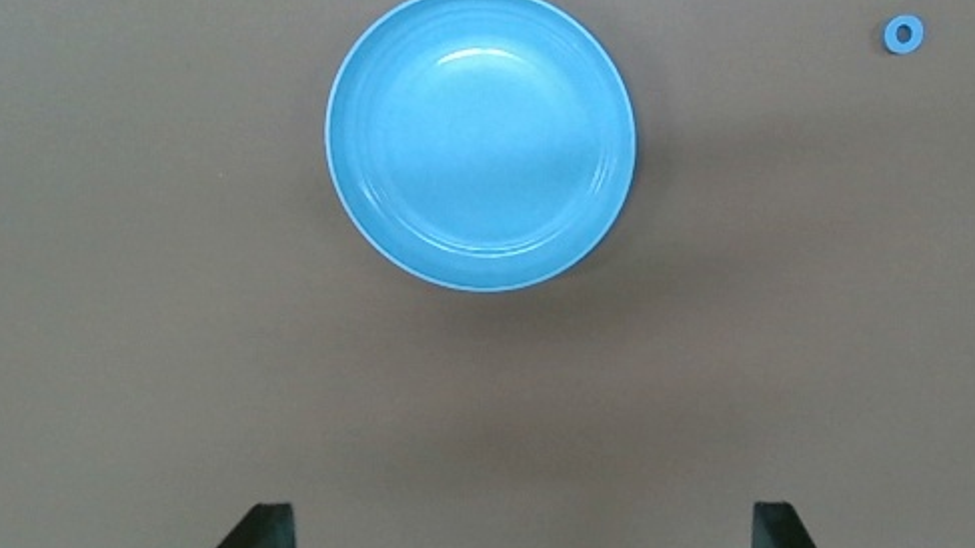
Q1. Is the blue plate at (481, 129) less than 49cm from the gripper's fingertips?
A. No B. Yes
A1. B. Yes

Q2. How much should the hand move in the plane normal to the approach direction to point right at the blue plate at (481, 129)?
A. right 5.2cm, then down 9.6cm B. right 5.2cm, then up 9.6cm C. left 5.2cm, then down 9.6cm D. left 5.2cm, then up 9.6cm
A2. D. left 5.2cm, then up 9.6cm

